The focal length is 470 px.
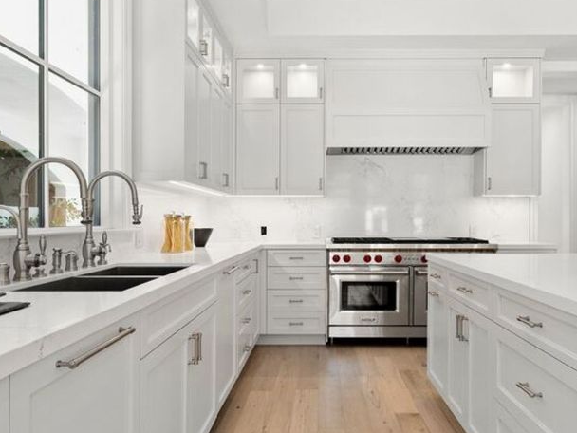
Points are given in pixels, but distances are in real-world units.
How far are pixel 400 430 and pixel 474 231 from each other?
9.00 ft

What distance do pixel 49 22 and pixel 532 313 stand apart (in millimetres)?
2315

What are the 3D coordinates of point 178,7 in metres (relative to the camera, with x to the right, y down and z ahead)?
(-0.63, -1.23, 2.83)

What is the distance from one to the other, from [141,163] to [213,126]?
88 centimetres

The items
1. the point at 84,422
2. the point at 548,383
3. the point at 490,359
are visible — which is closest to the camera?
the point at 84,422

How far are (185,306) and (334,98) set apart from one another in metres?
3.01

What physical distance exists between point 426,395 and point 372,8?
303 centimetres

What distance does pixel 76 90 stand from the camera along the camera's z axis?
246cm

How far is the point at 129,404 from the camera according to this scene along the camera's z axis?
4.14 ft

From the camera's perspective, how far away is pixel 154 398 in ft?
4.73

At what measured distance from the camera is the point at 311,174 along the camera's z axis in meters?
4.35

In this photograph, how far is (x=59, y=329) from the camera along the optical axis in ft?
2.92

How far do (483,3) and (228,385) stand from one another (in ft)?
11.6

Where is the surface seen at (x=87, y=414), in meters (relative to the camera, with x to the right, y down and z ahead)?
(-0.43, 0.43, 1.04)

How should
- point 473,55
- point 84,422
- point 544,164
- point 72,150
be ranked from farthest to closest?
point 544,164
point 473,55
point 72,150
point 84,422

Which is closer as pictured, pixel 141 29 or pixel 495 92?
pixel 141 29

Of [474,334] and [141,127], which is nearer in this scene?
[474,334]

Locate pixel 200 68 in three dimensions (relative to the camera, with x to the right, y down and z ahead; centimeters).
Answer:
(-57, -99, 320)

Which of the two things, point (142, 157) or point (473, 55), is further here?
point (473, 55)

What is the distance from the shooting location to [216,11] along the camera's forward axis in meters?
3.57

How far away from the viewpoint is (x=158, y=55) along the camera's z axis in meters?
2.81

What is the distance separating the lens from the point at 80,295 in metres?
1.29

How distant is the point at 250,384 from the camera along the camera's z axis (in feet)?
10.1
